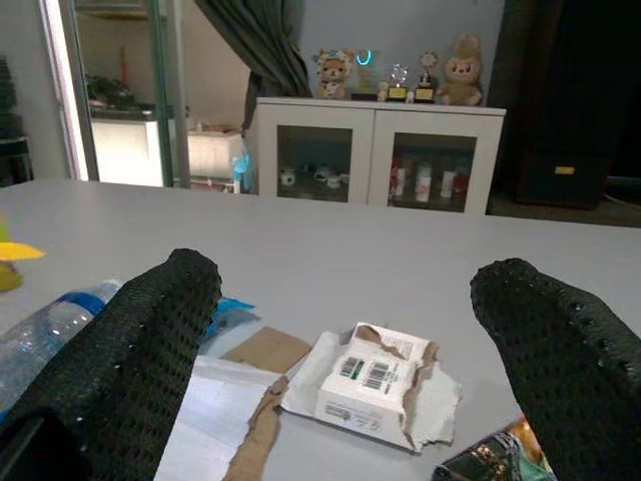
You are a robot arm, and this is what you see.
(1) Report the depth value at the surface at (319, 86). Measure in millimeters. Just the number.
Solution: 1342
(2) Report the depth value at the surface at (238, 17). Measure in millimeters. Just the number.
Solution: 1329
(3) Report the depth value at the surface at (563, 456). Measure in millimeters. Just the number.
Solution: 70
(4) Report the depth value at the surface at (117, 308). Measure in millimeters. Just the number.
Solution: 69
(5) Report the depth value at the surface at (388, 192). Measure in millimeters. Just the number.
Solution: 1174
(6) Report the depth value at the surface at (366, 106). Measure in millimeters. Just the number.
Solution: 1099
